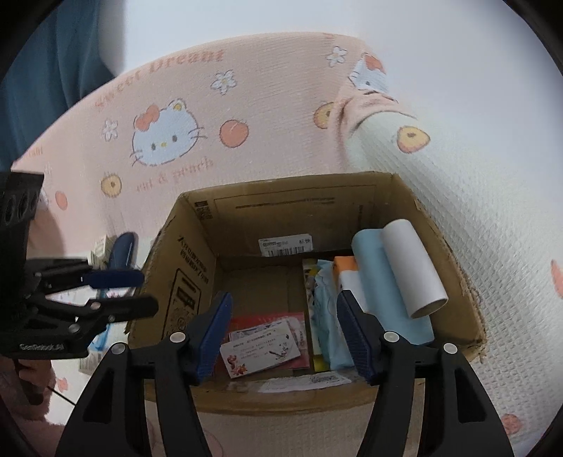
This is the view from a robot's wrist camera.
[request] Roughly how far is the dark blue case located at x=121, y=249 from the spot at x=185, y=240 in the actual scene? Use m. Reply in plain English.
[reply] From the dark blue case located at x=121, y=249 to the spot at x=185, y=240 it is 0.329 m.
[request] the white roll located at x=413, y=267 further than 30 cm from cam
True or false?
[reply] false
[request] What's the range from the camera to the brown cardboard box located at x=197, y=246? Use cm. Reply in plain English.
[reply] The brown cardboard box located at x=197, y=246 has a depth from the camera of 28.0 cm.
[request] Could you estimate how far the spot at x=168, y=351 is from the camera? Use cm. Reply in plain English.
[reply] The estimated depth of the spot at x=168, y=351 from the camera is 6.6 cm.
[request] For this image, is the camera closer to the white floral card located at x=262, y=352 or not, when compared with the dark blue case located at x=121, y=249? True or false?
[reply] true
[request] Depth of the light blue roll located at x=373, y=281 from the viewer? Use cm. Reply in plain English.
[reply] Relative to the camera, the light blue roll located at x=373, y=281 sits at a depth of 20.8 cm.
